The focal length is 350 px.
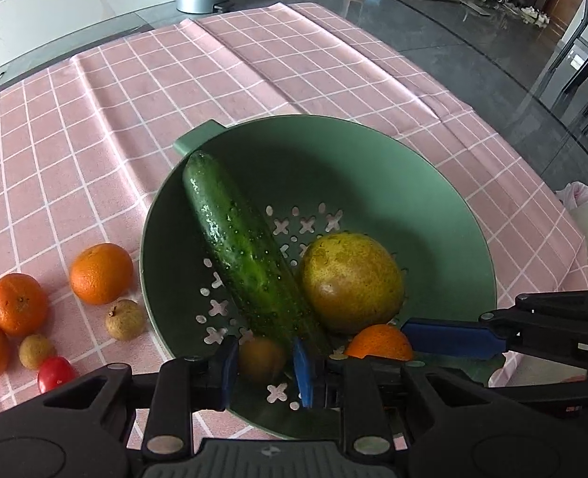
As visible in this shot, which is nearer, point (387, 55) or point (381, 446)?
point (381, 446)

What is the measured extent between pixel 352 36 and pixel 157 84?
1.021ft

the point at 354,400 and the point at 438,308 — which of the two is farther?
the point at 438,308

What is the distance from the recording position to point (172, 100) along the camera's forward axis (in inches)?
12.96

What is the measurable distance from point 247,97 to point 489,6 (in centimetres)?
390.4

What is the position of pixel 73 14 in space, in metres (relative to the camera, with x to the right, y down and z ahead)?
(-0.906, -0.983, 1.044)

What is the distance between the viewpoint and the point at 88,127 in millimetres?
295

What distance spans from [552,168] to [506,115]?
310mm

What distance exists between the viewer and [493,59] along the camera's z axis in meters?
1.65

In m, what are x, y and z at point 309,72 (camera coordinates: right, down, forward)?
(0.021, -0.201, 0.392)

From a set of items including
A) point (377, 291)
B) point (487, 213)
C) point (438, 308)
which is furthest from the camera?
point (487, 213)

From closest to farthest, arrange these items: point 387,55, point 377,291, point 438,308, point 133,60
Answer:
point 377,291 < point 438,308 < point 133,60 < point 387,55

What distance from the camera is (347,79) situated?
0.40 meters

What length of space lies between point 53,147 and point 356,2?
1923mm

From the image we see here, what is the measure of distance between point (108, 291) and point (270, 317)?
104 mm

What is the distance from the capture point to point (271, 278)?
17.9cm

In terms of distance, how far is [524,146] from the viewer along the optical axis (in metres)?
1.19

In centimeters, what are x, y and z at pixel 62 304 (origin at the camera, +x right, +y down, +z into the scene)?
(-16.2, 4.4, 20.5)

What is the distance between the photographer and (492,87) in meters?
1.40

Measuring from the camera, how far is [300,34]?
17.60 inches

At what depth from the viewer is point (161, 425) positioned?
61mm

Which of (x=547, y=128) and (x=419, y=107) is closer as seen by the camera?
(x=419, y=107)

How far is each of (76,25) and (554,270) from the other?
1.74 m
